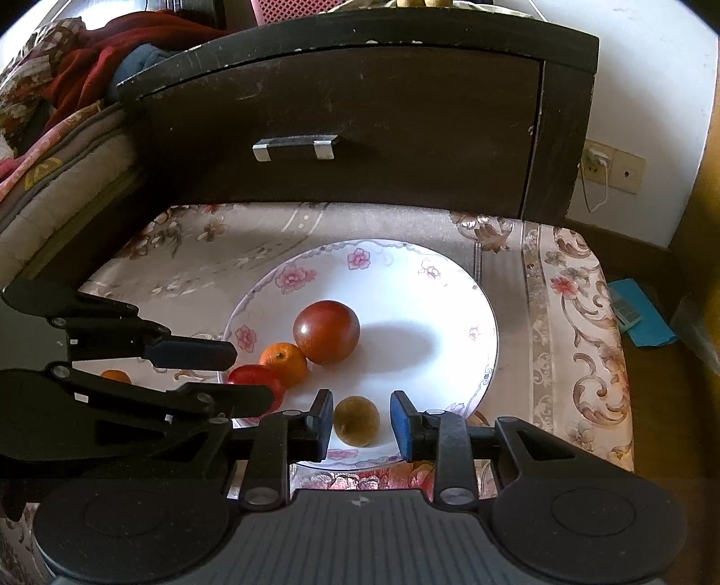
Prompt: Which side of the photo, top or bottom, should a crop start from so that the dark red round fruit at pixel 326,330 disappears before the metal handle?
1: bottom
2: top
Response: 1

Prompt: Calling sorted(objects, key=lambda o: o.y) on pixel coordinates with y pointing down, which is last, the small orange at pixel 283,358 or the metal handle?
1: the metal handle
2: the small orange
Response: 2

